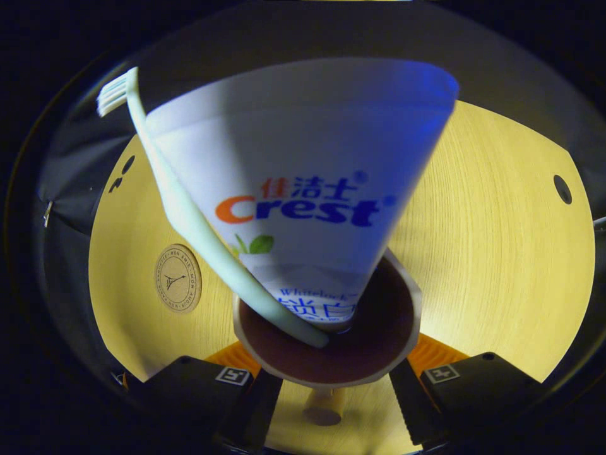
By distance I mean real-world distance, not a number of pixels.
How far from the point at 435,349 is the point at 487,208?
170mm

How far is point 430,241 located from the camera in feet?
0.503

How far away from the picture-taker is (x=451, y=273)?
5.55 inches

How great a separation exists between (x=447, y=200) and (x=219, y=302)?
10.14 inches

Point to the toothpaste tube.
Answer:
(307,189)

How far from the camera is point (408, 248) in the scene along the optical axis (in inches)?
6.18

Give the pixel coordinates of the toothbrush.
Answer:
[181,215]

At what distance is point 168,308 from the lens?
0.204 metres

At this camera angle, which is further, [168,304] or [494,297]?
[168,304]

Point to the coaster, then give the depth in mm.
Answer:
[178,278], 208 mm

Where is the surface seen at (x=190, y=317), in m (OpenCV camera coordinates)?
(-0.139, 0.118, 0.194)

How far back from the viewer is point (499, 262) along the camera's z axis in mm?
127

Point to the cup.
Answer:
(405, 316)

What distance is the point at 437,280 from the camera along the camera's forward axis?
0.143 metres

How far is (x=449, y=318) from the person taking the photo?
0.131 metres

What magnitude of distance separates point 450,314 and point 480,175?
0.170 metres

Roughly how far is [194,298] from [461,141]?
0.374m

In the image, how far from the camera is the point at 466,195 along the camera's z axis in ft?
0.498

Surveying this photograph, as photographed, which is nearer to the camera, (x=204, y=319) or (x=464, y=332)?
(x=464, y=332)

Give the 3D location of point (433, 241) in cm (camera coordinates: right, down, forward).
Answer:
(11.5, 1.3, 15.2)

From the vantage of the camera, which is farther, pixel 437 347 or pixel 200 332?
pixel 200 332
